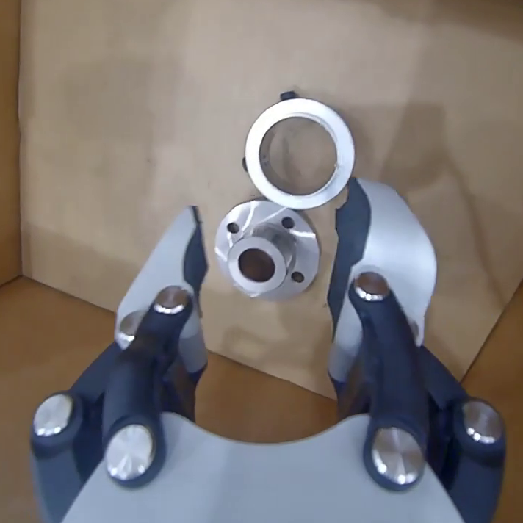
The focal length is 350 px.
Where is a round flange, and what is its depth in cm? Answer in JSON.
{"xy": [265, 245], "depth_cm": 16.6}
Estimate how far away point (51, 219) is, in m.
0.224
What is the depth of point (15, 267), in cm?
23.8
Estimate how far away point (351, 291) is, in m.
0.087
